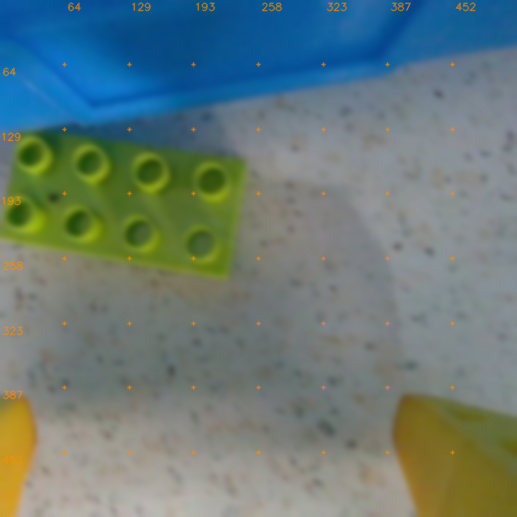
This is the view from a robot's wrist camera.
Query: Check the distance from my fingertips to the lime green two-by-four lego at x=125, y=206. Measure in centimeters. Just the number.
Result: 5.8
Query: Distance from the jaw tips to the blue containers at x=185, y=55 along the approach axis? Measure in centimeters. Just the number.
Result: 2.2
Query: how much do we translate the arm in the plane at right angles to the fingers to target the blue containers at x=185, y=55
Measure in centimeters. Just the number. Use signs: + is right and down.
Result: (-0.6, -7.2)
